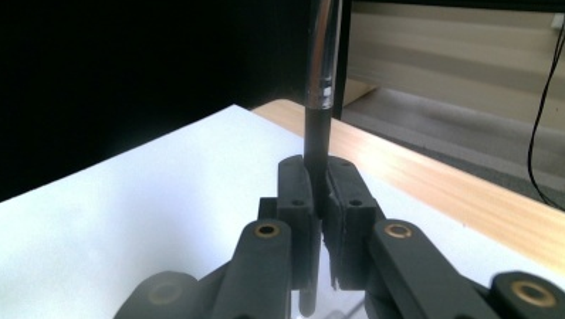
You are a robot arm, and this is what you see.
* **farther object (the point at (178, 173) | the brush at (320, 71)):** the point at (178, 173)
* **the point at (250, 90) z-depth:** 0.947 meters
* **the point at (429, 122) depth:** 1.645 meters
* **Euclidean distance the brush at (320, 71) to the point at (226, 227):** 0.251 meters
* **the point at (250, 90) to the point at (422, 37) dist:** 0.806 meters
